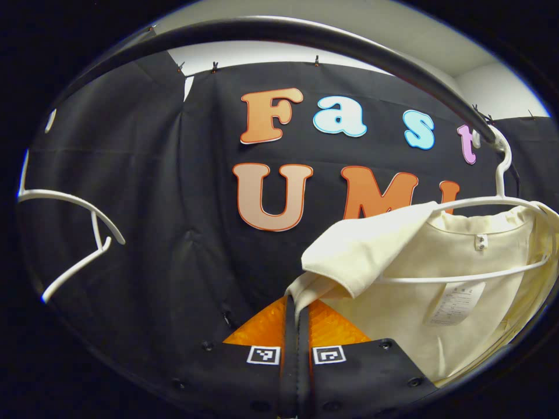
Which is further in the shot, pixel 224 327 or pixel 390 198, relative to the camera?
pixel 224 327

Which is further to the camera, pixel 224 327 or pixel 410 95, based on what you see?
pixel 224 327

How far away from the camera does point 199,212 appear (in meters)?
0.897

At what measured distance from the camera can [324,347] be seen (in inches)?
2.39

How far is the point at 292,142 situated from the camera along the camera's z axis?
0.792 meters

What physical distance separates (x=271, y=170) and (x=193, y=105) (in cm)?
68.0

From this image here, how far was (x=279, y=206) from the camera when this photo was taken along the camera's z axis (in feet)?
2.748

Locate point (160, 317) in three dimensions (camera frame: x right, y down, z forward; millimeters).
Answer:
(-541, 527, 554)

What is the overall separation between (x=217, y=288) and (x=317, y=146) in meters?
1.006

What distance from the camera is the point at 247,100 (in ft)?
2.657

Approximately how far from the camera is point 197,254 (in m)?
0.876

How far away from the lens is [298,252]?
2.828 feet

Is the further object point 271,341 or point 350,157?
point 350,157

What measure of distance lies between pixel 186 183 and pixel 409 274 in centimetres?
96.5

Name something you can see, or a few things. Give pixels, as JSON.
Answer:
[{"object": "cream jacket", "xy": [448, 290]}]

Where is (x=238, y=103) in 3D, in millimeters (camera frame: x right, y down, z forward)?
(-230, -633, 816)

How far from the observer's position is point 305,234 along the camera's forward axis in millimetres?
836

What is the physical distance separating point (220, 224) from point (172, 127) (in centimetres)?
64.5
